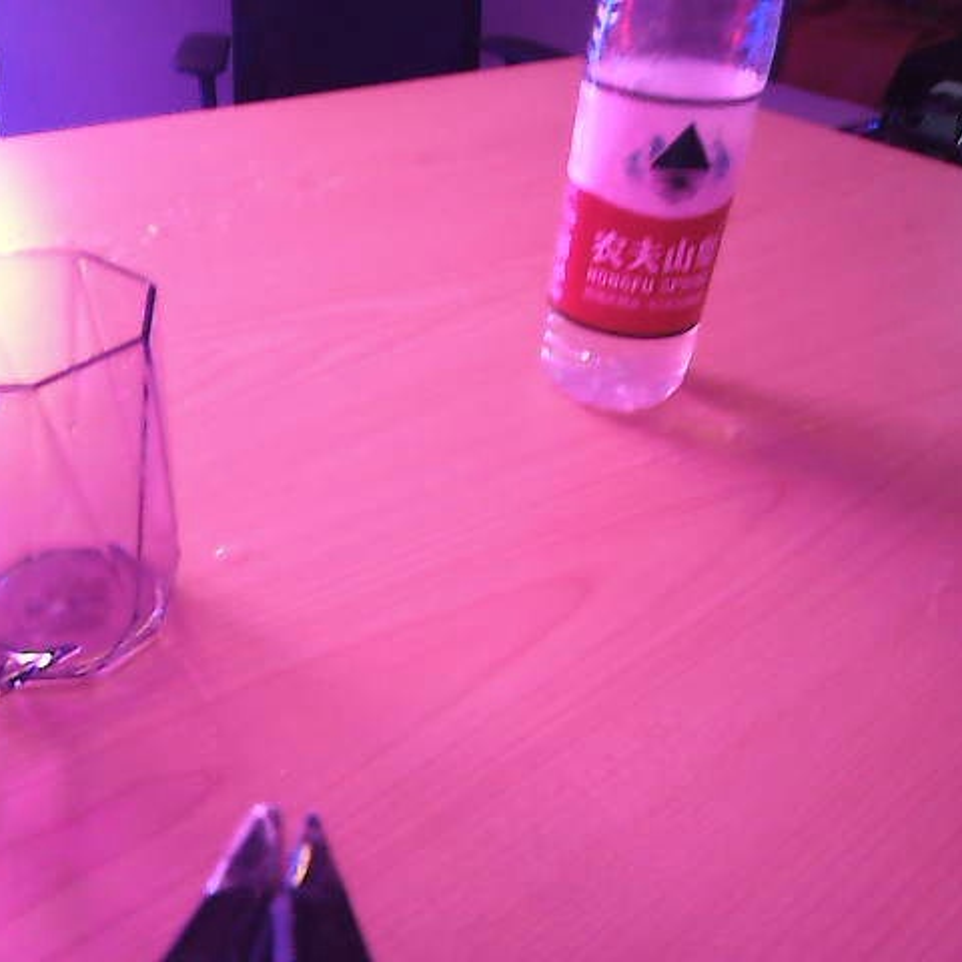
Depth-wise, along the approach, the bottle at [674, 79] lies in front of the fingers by 263 millimetres.
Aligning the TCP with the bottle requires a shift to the right.
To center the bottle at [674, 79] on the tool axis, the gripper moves 104 millimetres right and 50 millimetres up.
